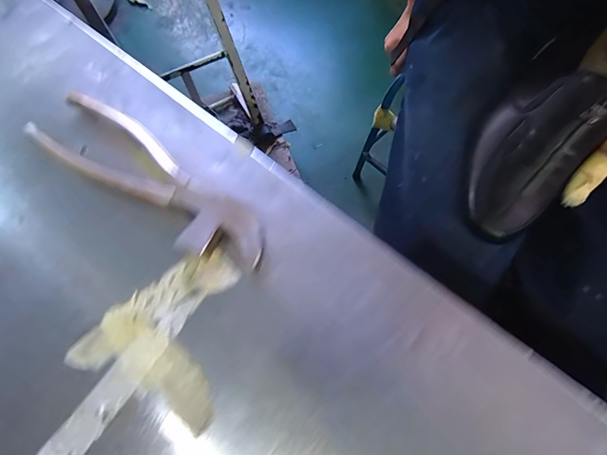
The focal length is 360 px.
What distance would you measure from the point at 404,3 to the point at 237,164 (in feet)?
4.43

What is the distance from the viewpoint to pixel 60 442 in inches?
7.80

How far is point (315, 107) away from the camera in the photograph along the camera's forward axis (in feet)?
3.72

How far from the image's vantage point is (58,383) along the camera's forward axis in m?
0.21

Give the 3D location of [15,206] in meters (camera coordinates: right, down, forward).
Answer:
(-0.186, -0.015, 0.246)

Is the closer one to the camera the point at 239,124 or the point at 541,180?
the point at 541,180

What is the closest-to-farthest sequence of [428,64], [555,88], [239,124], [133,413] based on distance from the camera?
[133,413], [555,88], [428,64], [239,124]

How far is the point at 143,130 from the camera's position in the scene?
268 millimetres

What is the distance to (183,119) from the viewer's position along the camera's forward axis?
27.6cm

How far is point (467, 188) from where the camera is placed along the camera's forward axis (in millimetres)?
357

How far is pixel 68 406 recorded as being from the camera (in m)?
0.20

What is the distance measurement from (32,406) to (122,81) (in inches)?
9.01

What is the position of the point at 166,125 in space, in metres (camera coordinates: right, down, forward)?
(-0.103, -0.079, 0.273)

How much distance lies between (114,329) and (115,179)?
3.67 inches

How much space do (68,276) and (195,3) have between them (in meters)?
1.51

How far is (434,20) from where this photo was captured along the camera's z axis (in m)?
0.41

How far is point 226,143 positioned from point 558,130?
29.7 centimetres

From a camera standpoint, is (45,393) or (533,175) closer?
(45,393)

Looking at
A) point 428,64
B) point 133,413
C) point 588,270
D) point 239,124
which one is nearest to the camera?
point 133,413

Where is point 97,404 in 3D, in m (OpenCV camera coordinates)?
(-0.105, 0.089, 0.202)

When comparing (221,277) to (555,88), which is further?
(555,88)

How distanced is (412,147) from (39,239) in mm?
372

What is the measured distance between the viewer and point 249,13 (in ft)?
4.41
